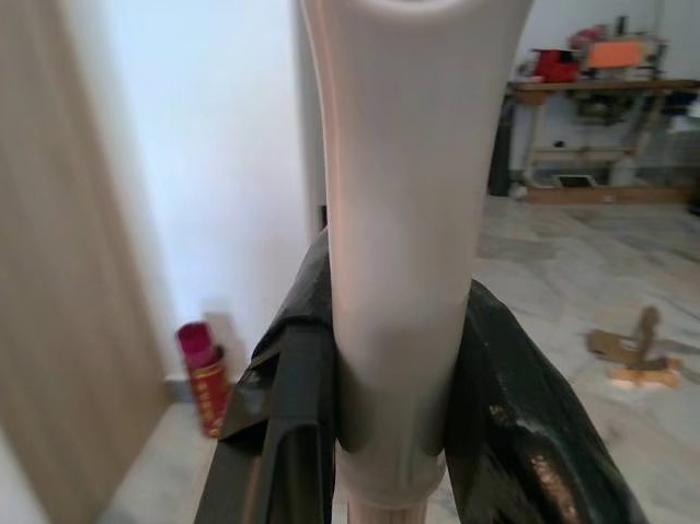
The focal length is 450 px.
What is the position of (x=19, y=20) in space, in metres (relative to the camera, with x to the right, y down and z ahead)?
(-0.595, -0.436, 0.799)

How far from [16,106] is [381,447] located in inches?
38.77

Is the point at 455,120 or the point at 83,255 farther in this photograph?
the point at 83,255

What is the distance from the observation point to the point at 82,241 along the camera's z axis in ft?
2.985

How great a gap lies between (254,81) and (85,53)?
1.167ft

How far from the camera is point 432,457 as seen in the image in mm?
78

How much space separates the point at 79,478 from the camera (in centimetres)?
88.2

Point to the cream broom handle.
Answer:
(401, 219)

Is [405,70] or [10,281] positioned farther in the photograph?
[10,281]

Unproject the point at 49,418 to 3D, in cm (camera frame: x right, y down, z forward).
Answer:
(-56.3, 29.4, 82.9)

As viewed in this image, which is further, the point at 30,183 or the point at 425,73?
the point at 30,183

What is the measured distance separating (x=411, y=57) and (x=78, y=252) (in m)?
1.006

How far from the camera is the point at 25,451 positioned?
2.579 feet

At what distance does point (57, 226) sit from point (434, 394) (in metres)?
0.979

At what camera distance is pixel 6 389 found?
2.508 feet

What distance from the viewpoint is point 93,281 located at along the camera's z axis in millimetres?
937

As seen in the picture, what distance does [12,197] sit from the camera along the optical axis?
0.785 metres

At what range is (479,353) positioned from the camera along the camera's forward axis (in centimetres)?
6.4
